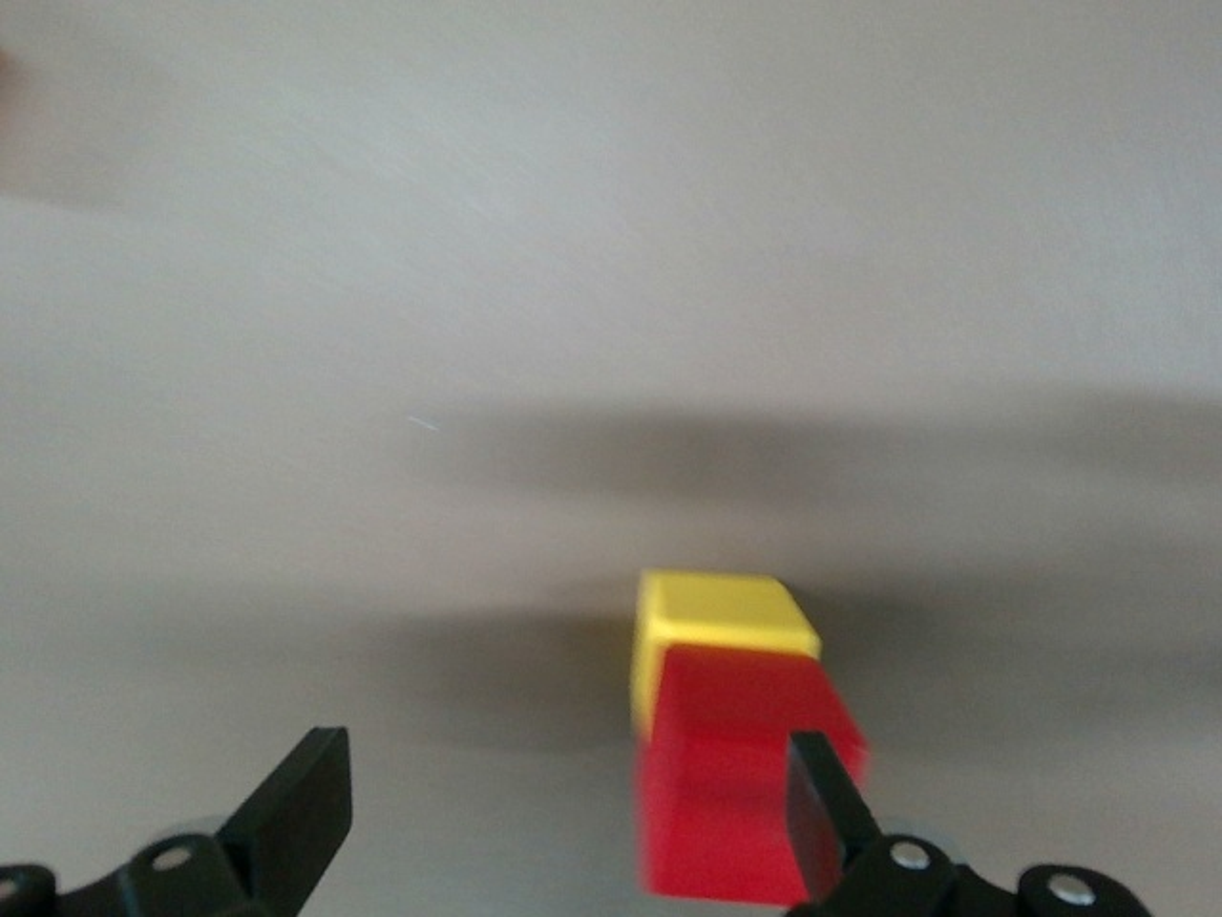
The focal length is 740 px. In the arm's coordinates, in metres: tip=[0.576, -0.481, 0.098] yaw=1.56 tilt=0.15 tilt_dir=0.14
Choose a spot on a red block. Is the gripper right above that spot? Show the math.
Red block: pixel (711, 768)
Spot straight below the gripper: (581, 565)
Error right in the picture ≈ 0.034 m
Error up in the picture ≈ -0.018 m
Picture right, in the arm's axes = (cos(yaw), sin(yaw)) = (cos(1.56), sin(1.56)) = (0.011, 1.000)
Picture up, in the arm's axes = (-sin(yaw), cos(yaw)) = (-1.000, 0.011)
Move = error right × picture right + error up × picture up = 0.034 × (0.011, 1.000) + (-0.018) × (-1.000, 0.011) = (0.018, 0.034) m
Goal = tip + move = (0.576, -0.481) + (0.018, 0.034) = (0.594, -0.447) m
Distance to move = √(0.018² + 0.034²) = 0.038 m
Lined up (within 0.02 m)? 0.038 ≥ 0.02, so no
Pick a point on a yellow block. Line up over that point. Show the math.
Yellow block: pixel (707, 610)
Spot straight below the gripper: (581, 565)
Error right in the picture ≈ 0.041 m
Error up in the picture ≈ -0.002 m
Picture right, in the arm's axes = (cos(yaw), sin(yaw)) = (cos(1.56), sin(1.56)) = (0.011, 1.000)
Picture up, in the arm's axes = (-sin(yaw), cos(yaw)) = (-1.000, 0.011)
Move = error right × picture right + error up × picture up = 0.041 × (0.011, 1.000) + (-0.002) × (-1.000, 0.011) = (0.002, 0.041) m
Goal = tip + move = (0.576, -0.481) + (0.002, 0.041) = (0.578, -0.440) m
Distance to move = √(0.002² + 0.041²) = 0.041 m
Lined up already (within 0.02 m)? 0.041 ≥ 0.02, so no
